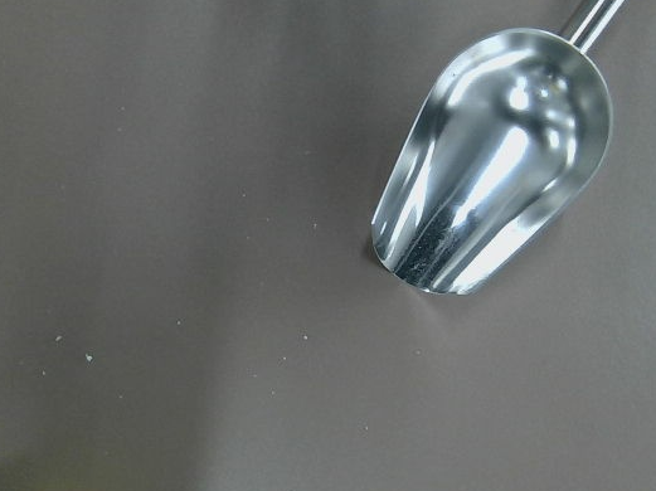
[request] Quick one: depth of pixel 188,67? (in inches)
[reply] approx. 13.1 inches
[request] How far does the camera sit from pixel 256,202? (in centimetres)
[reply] approx. 32.8 centimetres
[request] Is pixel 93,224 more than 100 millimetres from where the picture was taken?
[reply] yes
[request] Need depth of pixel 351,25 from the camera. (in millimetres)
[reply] approx. 342 millimetres
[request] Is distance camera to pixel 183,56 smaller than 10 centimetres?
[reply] no
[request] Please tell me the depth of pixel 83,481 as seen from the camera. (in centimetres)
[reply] approx. 30.7 centimetres
